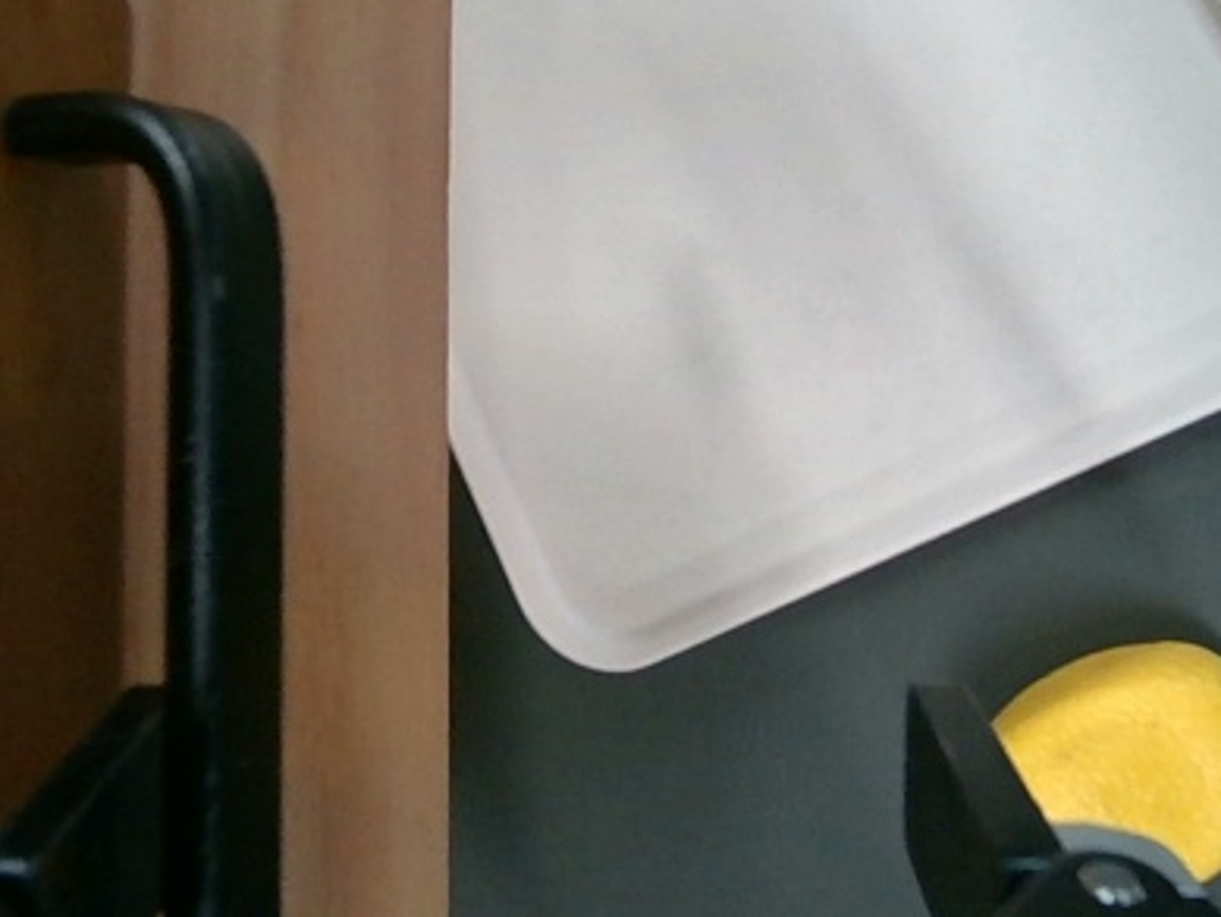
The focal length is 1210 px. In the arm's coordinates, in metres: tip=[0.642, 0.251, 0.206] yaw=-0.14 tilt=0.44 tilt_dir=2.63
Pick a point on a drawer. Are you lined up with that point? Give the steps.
Drawer: at (39, 259)
Spot straight below the gripper: (892, 483)
Offset right in the picture ≈ -0.052 m
Offset up in the picture ≈ 0.058 m
Picture right, in the arm's axes = (cos(yaw), sin(yaw)) = (cos(-0.14), sin(-0.14)) = (0.990, -0.140)
Picture up, in the arm's axes = (-sin(yaw), cos(yaw)) = (0.140, 0.990)
Move = offset right × picture right + offset up × picture up = -0.052 × (0.990, -0.140) + 0.058 × (0.140, 0.990) = (-0.043, 0.065) m
New position = tip + move = (0.642, 0.251) + (-0.043, 0.065) = (0.599, 0.316) m
Length of the move = √((-0.043)² + 0.065²) = 0.078 m
Lined up (within 0.02 m)? 0.078 ≥ 0.02, so no
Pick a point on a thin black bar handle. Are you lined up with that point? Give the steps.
Thin black bar handle: at (230, 482)
Spot straight below the gripper: (892, 483)
Offset right in the picture ≈ -0.018 m
Offset up in the picture ≈ 0.032 m
Picture right, in the arm's axes = (cos(yaw), sin(yaw)) = (cos(-0.14), sin(-0.14)) = (0.990, -0.140)
Picture up, in the arm's axes = (-sin(yaw), cos(yaw)) = (0.140, 0.990)
Move = offset right × picture right + offset up × picture up = -0.018 × (0.990, -0.140) + 0.032 × (0.140, 0.990) = (-0.013, 0.034) m
New position = tip + move = (0.642, 0.251) + (-0.013, 0.034) = (0.629, 0.285) m
Length of the move = √((-0.013)² + 0.034²) = 0.036 m
Lined up (within 0.02 m)? 0.036 ≥ 0.02, so no
